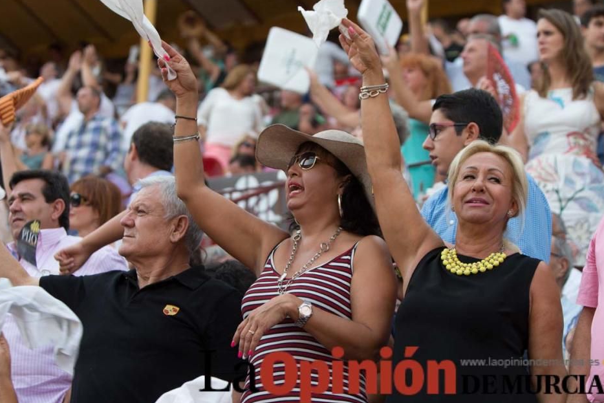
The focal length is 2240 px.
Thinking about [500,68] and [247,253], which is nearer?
[247,253]

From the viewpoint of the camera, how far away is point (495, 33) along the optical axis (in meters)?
16.8

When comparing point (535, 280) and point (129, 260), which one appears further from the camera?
point (129, 260)

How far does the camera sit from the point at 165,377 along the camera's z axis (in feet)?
29.3

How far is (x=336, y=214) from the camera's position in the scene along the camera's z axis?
8883 millimetres

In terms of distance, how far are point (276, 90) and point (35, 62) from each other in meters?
8.74

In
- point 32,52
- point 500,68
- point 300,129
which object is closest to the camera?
point 500,68

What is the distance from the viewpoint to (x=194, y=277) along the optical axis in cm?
955

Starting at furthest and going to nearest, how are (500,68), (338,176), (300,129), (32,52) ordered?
(32,52), (300,129), (500,68), (338,176)

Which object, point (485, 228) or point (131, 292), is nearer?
point (485, 228)

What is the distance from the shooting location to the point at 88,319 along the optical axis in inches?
367

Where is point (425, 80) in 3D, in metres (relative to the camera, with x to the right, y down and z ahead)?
(0.80, -0.79, 14.56)

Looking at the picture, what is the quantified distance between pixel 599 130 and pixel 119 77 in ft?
60.0

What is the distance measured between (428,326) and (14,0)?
1119 inches

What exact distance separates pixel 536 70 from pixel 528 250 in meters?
10.8

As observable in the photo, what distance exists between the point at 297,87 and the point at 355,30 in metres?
9.39

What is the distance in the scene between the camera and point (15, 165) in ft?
47.6

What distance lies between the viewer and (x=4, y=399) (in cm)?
739

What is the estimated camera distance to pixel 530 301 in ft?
24.2

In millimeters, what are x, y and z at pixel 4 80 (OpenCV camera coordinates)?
(-3472, -1413, 26183)

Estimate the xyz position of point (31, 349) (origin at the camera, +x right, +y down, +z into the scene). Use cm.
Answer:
(-109, 60, 904)

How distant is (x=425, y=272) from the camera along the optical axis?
7.72 m

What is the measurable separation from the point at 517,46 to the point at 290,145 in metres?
11.6
